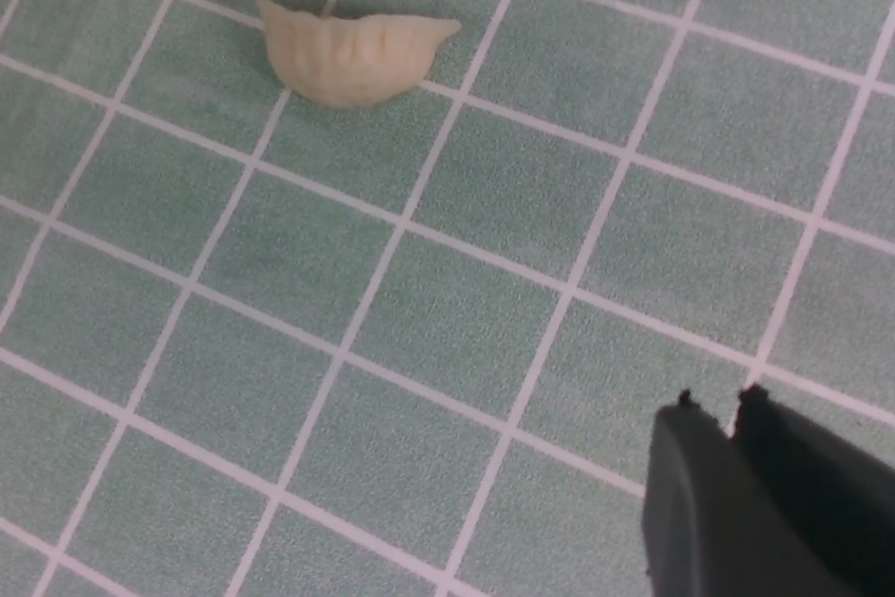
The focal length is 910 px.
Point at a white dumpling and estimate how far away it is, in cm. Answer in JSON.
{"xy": [348, 62], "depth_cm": 23.5}
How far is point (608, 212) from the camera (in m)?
0.23
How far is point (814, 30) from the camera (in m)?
0.23
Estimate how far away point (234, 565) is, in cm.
23.3
